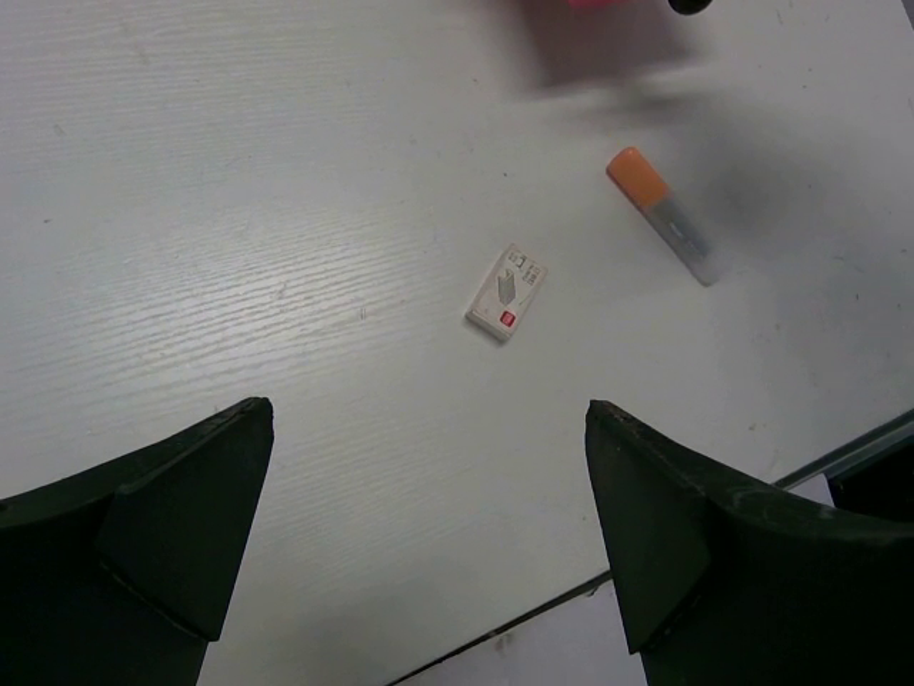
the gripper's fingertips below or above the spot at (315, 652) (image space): above
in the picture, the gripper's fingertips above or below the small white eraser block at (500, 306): below
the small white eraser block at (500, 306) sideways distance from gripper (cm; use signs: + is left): -3.8
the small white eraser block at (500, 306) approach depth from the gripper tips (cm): 16.0
